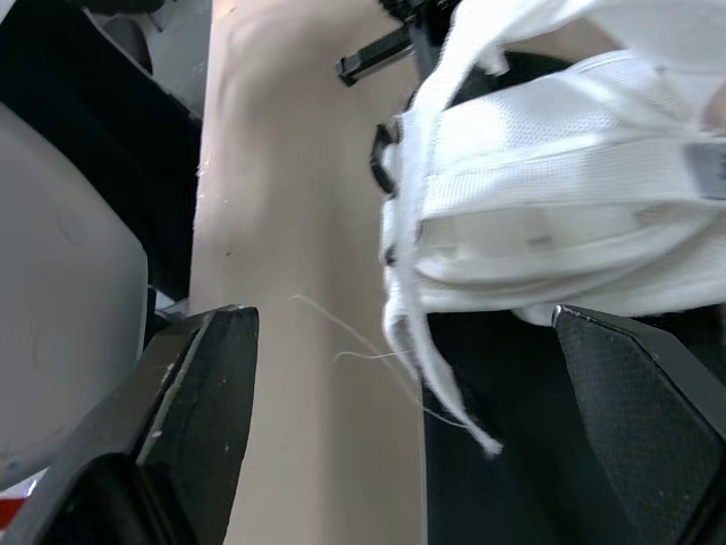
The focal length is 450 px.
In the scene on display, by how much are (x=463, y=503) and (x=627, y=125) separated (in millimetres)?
112

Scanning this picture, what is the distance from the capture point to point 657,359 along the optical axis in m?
0.068

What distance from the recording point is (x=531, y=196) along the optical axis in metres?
0.133

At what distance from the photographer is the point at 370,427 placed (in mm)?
144

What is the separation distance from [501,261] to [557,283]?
0.019m

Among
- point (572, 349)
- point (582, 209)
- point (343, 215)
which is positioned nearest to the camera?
point (572, 349)

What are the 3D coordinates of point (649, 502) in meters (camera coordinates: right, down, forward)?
(0.044, 0.035, 0.068)

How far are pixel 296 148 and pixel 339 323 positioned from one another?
100 millimetres

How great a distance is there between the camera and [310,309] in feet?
0.580

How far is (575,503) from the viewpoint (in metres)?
0.114

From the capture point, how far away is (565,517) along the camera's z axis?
0.374 ft

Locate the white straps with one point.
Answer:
[545,217]

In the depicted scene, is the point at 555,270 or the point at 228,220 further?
the point at 228,220

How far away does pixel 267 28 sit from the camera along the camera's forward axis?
0.929 feet

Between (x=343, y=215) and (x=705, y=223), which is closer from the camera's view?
(x=705, y=223)

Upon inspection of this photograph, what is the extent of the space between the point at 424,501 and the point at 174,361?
0.094 meters

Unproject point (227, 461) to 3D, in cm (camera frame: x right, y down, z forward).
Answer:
(-2.2, 2.9, 7.0)

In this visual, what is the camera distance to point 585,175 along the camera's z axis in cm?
12.6
